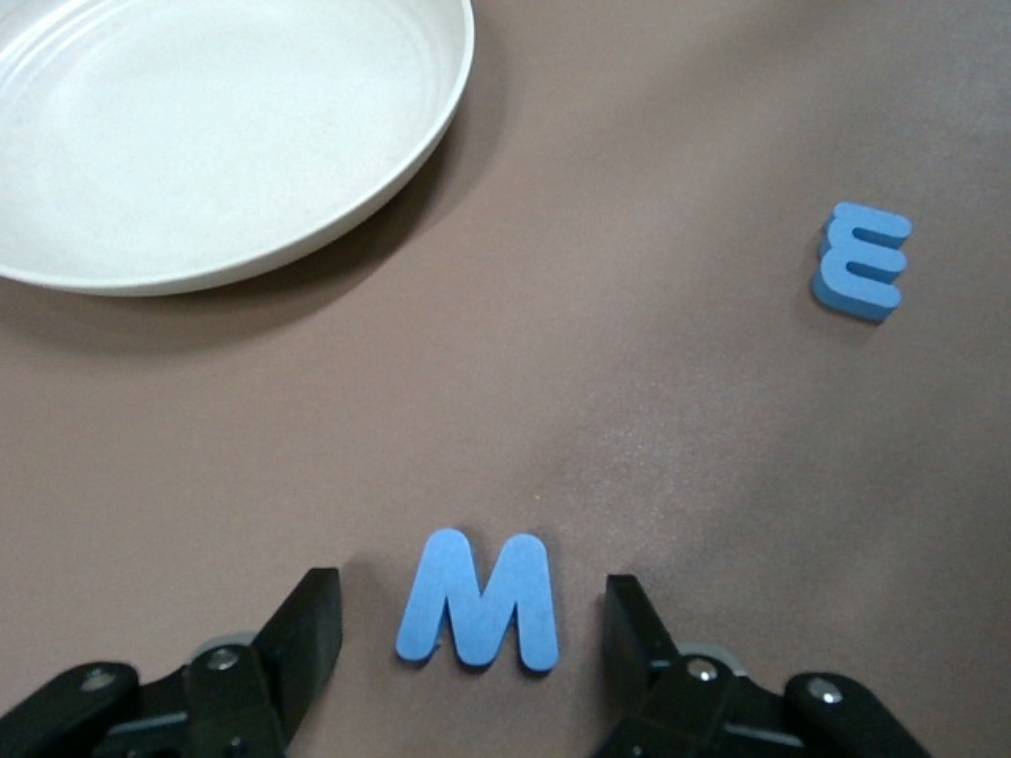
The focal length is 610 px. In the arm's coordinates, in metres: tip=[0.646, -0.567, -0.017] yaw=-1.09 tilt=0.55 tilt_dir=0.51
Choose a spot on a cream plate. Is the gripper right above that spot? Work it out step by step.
Cream plate: at (379, 142)
Going straight down, the gripper lands at: (471, 617)
Gap right in the picture ≈ -0.033 m
Gap up in the picture ≈ 0.159 m
Picture right, in the arm's axes = (cos(yaw), sin(yaw)) = (cos(-1.09), sin(-1.09)) = (0.462, -0.887)
Picture up, in the arm's axes = (-sin(yaw), cos(yaw)) = (0.887, 0.462)
Move = gap right · picture right + gap up · picture up = -0.033 · (0.462, -0.887) + 0.159 · (0.887, 0.462) = (0.126, 0.103) m
New position = tip + move = (0.646, -0.567) + (0.126, 0.103) = (0.772, -0.464) m
Length of the move = √(0.126² + 0.103²) = 0.163 m
Lined up (within 0.02 m)? 0.163 ≥ 0.02, so no
